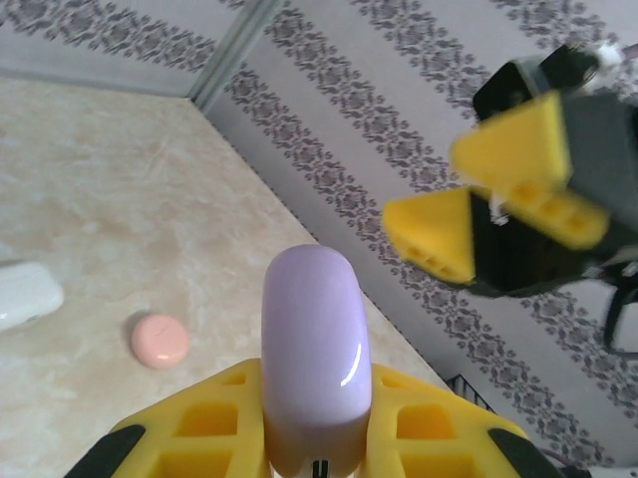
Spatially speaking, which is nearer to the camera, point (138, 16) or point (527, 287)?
point (527, 287)

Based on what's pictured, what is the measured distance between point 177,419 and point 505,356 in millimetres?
730

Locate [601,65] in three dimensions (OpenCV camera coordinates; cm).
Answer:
(15.3, -9.4, 20.5)

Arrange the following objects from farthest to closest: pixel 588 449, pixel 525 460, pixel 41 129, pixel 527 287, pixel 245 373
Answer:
pixel 588 449 → pixel 41 129 → pixel 527 287 → pixel 245 373 → pixel 525 460

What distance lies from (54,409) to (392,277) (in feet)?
1.854

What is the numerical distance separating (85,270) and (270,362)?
0.339 meters

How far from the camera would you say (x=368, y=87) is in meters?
0.660

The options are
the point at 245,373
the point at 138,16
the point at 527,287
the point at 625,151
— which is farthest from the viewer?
the point at 138,16

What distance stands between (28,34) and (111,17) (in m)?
0.104

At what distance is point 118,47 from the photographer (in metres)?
0.558

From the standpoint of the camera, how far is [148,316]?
33.8 centimetres

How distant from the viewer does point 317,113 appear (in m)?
0.704

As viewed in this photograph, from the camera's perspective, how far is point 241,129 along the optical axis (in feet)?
2.526

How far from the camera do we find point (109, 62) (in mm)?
566

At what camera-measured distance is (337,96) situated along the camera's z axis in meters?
0.684

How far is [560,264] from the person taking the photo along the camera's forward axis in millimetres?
187

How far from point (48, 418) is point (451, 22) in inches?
26.80

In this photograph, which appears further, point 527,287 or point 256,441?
point 527,287

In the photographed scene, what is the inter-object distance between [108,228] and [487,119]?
0.355 metres

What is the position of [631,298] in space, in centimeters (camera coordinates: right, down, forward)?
(16.0, 2.8, 19.4)

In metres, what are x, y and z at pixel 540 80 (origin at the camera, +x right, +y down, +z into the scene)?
(0.124, -0.088, 0.211)

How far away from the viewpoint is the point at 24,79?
48.7 centimetres

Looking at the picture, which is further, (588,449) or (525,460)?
(588,449)
